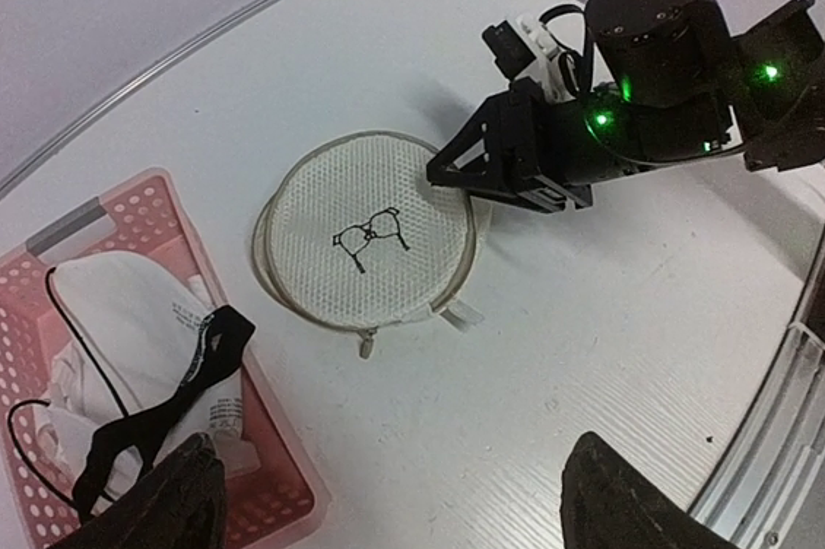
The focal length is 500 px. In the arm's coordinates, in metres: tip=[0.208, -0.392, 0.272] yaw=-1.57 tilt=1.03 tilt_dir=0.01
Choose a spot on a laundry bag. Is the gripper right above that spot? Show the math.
Laundry bag: pixel (368, 240)
Spot straight below the gripper: (399, 493)
Offset right in the picture: about -0.024 m
Offset up in the picture: about 0.184 m
Picture right, in the arm's axes = (cos(yaw), sin(yaw)) = (cos(-1.57), sin(-1.57)) = (0.001, -1.000)
Picture up, in the arm's axes = (-sin(yaw), cos(yaw)) = (1.000, 0.001)
Move = offset right * picture right + offset up * picture up = -0.024 * (0.001, -1.000) + 0.184 * (1.000, 0.001) = (0.184, 0.024) m
Goal = tip + move = (0.208, -0.392) + (0.184, 0.024) = (0.392, -0.368) m
Length of the move = sqrt(0.184^2 + 0.024^2) = 0.186 m
Lined up (within 0.02 m)? 0.186 >= 0.02, so no
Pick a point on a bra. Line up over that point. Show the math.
Bra: pixel (120, 305)
Spot straight below the gripper: (399, 493)
Offset right in the picture: about -0.202 m
Offset up in the picture: about 0.110 m
Picture right, in the arm's axes = (cos(yaw), sin(yaw)) = (cos(-1.57), sin(-1.57)) = (0.001, -1.000)
Picture up, in the arm's axes = (-sin(yaw), cos(yaw)) = (1.000, 0.001)
Move = offset right * picture right + offset up * picture up = -0.202 * (0.001, -1.000) + 0.110 * (1.000, 0.001) = (0.110, 0.202) m
Goal = tip + move = (0.208, -0.392) + (0.110, 0.202) = (0.318, -0.190) m
Length of the move = sqrt(0.110^2 + 0.202^2) = 0.230 m
Already lined up (within 0.02 m)? 0.230 >= 0.02, so no
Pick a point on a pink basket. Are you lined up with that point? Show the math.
Pink basket: pixel (3, 364)
Spot straight below the gripper: (399, 493)
Offset right in the picture: about -0.315 m
Offset up in the picture: about 0.053 m
Picture right, in the arm's axes = (cos(yaw), sin(yaw)) = (cos(-1.57), sin(-1.57)) = (0.001, -1.000)
Picture up, in the arm's axes = (-sin(yaw), cos(yaw)) = (1.000, 0.001)
Move = offset right * picture right + offset up * picture up = -0.315 * (0.001, -1.000) + 0.053 * (1.000, 0.001) = (0.053, 0.315) m
Goal = tip + move = (0.208, -0.392) + (0.053, 0.315) = (0.261, -0.077) m
Length of the move = sqrt(0.053^2 + 0.315^2) = 0.319 m
Lined up (within 0.02 m)? 0.319 >= 0.02, so no
